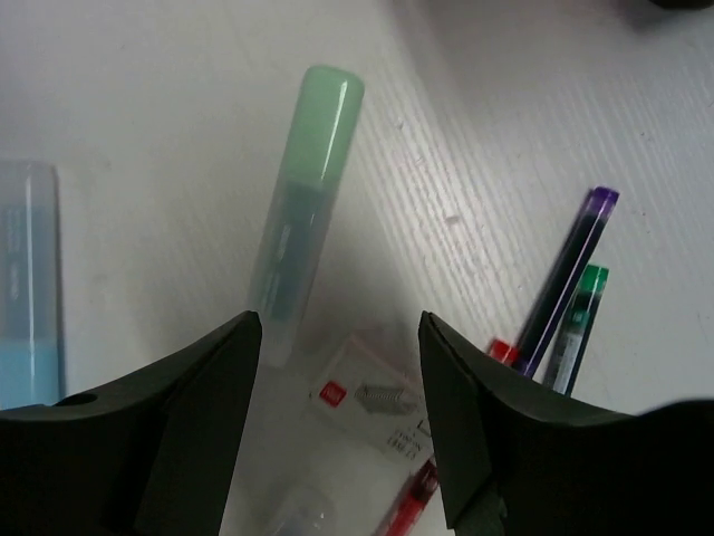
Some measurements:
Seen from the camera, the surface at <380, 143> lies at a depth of 180 mm.
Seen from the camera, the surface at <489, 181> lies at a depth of 180 mm.
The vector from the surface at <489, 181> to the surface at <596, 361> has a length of 88 mm.
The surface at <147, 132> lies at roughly 183 mm from the camera.
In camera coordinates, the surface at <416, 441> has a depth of 172 mm.
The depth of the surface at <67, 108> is 184 mm.
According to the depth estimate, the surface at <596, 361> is 183 mm from the camera.
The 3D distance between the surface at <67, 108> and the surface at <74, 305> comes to 84 mm.
